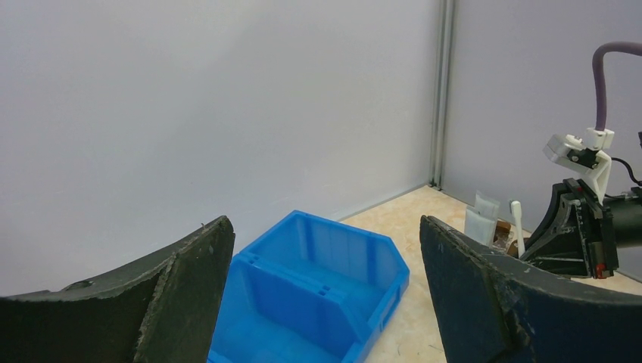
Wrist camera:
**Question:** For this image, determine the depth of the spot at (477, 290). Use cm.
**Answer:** 9.1

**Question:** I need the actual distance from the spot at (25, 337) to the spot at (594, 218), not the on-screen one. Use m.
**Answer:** 0.442

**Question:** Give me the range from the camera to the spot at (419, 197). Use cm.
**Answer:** 87.6

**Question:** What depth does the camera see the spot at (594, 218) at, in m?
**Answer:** 0.342

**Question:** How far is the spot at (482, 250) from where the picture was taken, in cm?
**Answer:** 10.0

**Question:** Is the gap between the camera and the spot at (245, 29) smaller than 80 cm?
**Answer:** yes

